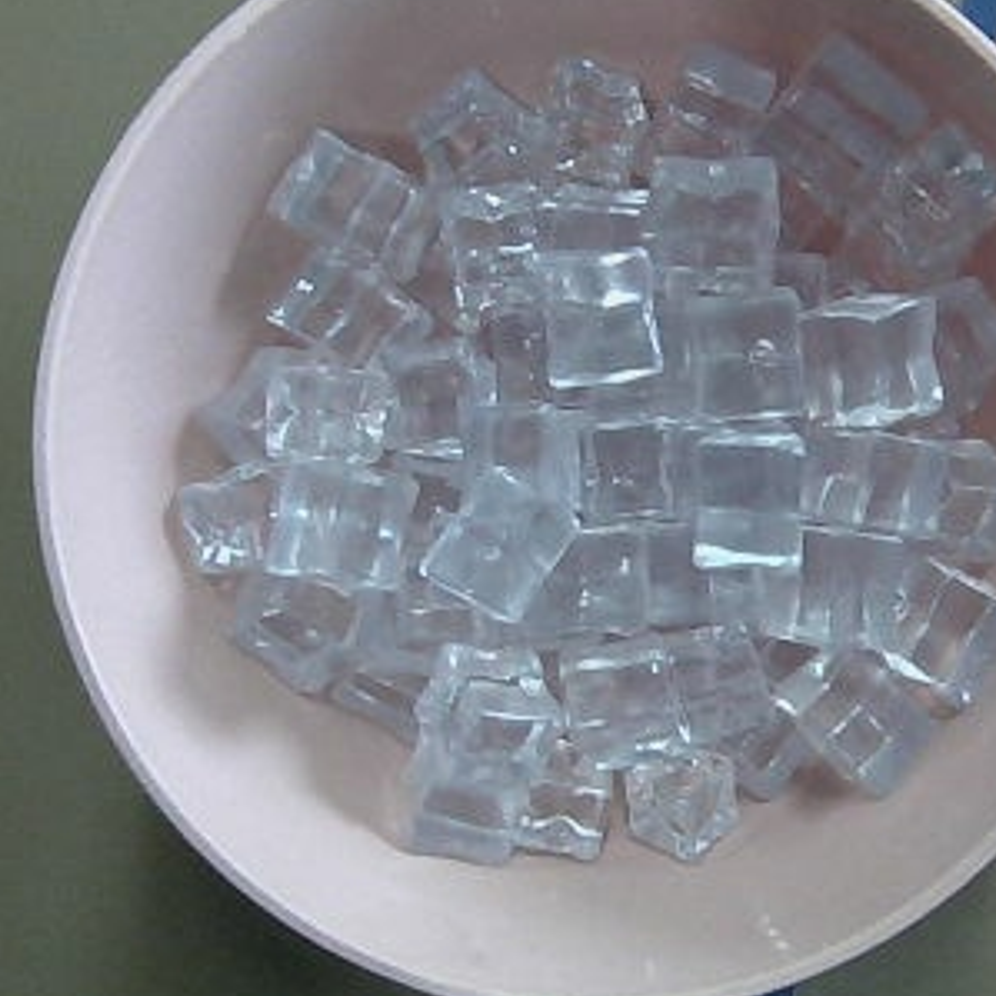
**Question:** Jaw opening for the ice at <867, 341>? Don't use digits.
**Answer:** one inch

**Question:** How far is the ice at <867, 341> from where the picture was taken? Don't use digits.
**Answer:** twelve inches

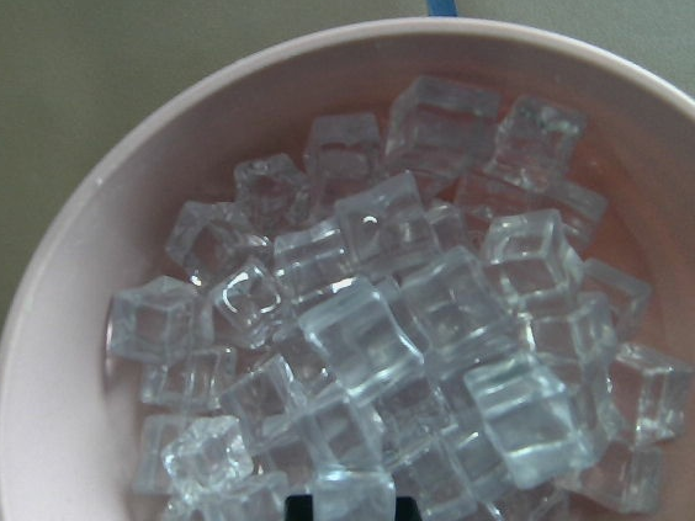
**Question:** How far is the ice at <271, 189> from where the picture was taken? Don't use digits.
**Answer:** seven inches

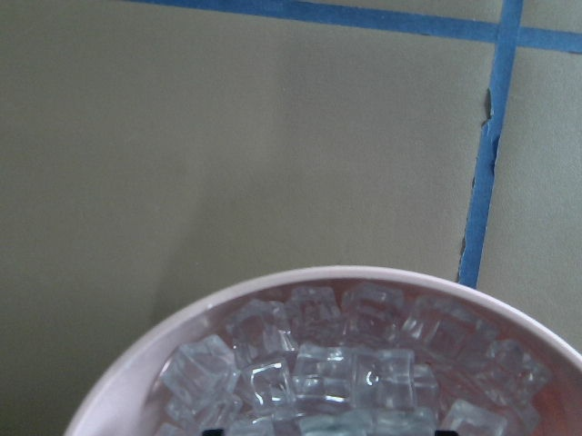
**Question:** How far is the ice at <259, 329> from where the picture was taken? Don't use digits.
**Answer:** seven inches

